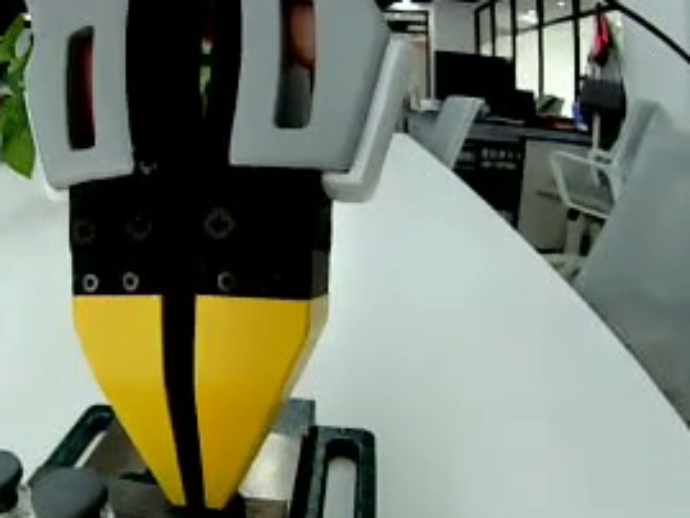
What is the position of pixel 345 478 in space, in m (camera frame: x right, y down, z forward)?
(0.003, 0.089, 0.212)

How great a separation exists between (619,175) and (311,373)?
242.1 cm

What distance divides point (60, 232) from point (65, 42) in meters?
0.568

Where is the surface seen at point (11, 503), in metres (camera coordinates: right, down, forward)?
(-0.080, 0.061, 0.105)

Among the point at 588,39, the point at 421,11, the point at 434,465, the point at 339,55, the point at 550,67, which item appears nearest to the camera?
the point at 339,55

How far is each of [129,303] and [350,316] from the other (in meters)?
0.283

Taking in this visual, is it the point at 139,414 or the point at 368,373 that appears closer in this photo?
the point at 139,414

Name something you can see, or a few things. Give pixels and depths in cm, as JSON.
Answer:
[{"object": "grey stopper", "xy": [73, 493], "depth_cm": 10.5}]

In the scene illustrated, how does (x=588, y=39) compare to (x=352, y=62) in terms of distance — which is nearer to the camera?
(x=352, y=62)

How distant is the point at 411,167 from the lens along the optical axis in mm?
1093

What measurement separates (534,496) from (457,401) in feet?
0.254

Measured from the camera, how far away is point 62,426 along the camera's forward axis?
0.228m

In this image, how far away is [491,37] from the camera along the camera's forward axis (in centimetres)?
635.8

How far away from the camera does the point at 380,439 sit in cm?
24.2

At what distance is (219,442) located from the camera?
100 mm

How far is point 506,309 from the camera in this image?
0.403 metres

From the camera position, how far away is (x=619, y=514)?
19.4 cm

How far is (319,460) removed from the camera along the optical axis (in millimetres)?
210
